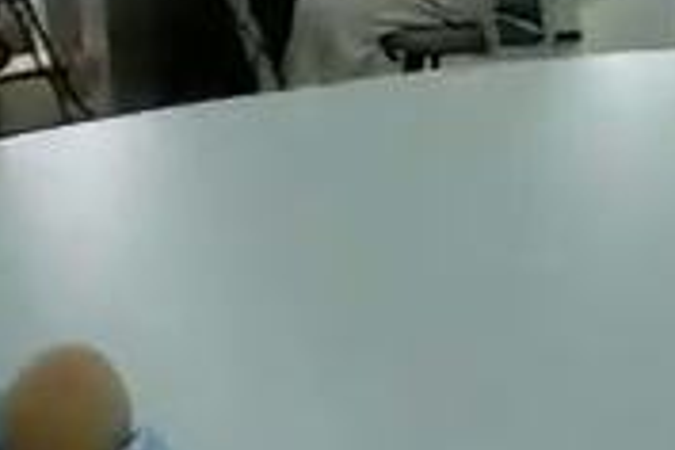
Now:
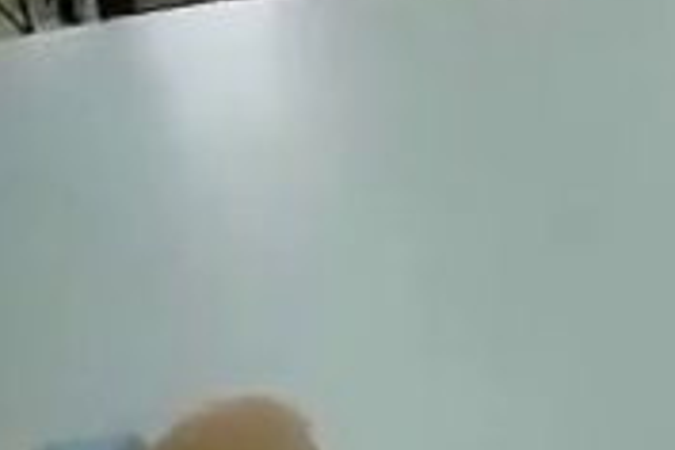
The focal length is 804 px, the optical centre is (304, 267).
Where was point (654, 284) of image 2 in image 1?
[408, 305]
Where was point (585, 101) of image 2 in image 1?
[367, 183]
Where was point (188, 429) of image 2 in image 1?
[40, 380]
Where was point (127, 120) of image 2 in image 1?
out of view
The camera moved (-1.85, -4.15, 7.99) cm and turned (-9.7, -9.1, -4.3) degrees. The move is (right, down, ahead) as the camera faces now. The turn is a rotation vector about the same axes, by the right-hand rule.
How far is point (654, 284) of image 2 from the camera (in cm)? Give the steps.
Same point in image 1: (408, 305)
Lens distortion: too large to triangulate
Depth ≈ 25.4 cm
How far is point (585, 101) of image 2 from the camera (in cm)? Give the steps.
Same point in image 1: (367, 183)
Lens distortion: too large to triangulate
Depth ≈ 36.3 cm
